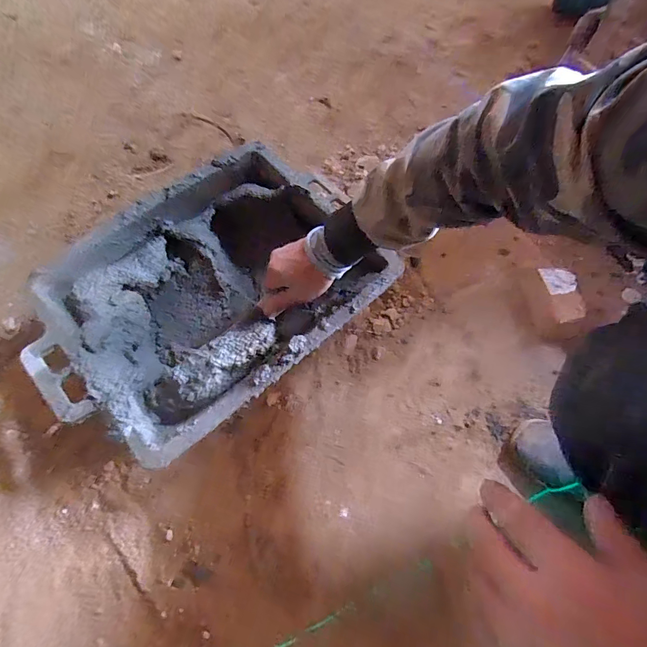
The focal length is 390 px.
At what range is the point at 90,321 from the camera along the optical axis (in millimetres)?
521

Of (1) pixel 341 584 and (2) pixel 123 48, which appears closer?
(1) pixel 341 584

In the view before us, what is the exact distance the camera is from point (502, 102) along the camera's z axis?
0.318m

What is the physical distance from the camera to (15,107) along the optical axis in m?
0.876

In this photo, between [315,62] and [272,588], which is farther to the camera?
[315,62]

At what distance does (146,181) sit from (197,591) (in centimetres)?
72.5

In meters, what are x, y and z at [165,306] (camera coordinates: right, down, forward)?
(-0.262, -0.029, 0.645)

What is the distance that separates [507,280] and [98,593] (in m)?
0.781

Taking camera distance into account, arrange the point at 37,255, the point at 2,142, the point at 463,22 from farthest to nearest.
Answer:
the point at 463,22
the point at 2,142
the point at 37,255

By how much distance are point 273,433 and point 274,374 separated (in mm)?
144

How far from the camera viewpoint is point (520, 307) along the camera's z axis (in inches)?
26.82

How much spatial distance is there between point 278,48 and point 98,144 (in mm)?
511

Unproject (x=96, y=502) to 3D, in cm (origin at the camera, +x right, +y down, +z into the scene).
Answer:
(-31.3, 24.8, 53.7)

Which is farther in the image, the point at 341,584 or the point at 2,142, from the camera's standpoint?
the point at 2,142

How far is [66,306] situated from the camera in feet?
1.759

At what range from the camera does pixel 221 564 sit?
0.513 metres

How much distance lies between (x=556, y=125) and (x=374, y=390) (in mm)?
428

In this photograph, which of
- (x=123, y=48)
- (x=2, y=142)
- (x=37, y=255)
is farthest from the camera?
(x=123, y=48)

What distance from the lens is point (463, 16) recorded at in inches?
48.20

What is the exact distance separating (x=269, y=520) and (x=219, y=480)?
0.089 meters

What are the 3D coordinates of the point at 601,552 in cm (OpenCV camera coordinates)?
(14.5, 11.9, 20.2)

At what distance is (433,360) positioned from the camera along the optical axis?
64.5cm

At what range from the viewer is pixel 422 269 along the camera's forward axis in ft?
2.361
